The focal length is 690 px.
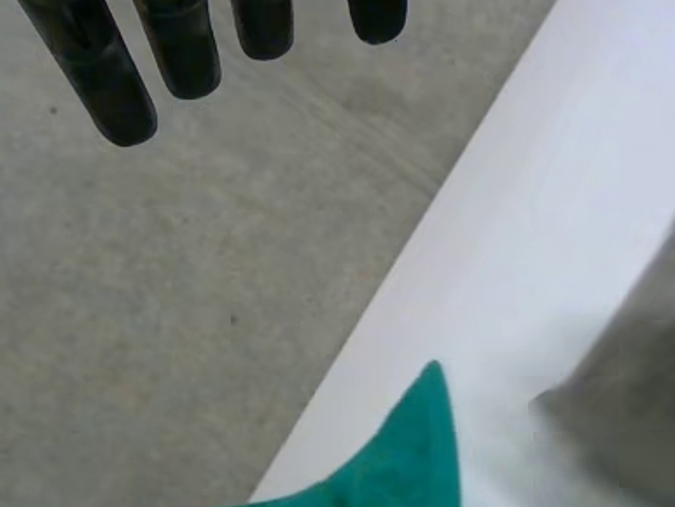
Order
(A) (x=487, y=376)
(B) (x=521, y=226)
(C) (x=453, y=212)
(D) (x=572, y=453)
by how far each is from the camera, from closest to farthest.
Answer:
(D) (x=572, y=453)
(A) (x=487, y=376)
(B) (x=521, y=226)
(C) (x=453, y=212)

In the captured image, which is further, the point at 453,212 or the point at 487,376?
the point at 453,212

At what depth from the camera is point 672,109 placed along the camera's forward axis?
13.76 inches

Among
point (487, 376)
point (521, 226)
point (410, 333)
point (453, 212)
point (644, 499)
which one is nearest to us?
point (644, 499)

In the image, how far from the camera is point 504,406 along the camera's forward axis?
32.6 cm

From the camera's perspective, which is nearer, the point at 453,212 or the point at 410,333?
the point at 410,333

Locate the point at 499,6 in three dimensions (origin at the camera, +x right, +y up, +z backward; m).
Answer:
(0.159, 0.242, -0.676)

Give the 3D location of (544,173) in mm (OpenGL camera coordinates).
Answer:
(137, 53, -448)

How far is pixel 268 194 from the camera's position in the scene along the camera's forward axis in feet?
2.08

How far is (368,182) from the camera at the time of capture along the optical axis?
0.65 metres

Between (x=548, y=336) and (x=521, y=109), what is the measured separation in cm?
30.3

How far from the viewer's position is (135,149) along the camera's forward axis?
60.6 centimetres

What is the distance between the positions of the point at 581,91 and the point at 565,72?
2.37 inches

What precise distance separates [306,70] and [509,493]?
0.46 metres

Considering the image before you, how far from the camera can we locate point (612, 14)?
20.15 inches

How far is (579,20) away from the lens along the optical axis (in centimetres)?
58.0

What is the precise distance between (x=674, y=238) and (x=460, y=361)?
0.495 feet

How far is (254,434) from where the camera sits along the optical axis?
63.5 centimetres

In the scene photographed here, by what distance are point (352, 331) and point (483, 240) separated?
0.689ft

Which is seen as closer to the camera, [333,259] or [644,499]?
[644,499]

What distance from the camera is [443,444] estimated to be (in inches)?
13.72

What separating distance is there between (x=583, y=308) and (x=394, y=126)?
37.6 centimetres

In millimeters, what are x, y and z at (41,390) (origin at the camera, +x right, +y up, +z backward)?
(-249, -117, -595)
